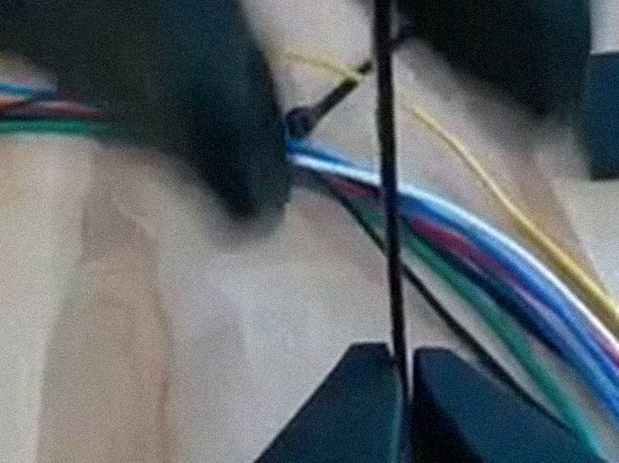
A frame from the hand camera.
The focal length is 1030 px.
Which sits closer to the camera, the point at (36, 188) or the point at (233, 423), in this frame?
The point at (233, 423).
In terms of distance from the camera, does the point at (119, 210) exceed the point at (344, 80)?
Nope.
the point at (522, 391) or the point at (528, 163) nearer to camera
The point at (522, 391).
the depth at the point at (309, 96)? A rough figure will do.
Around 32 cm.
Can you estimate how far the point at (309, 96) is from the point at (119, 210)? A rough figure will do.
Around 7 cm.
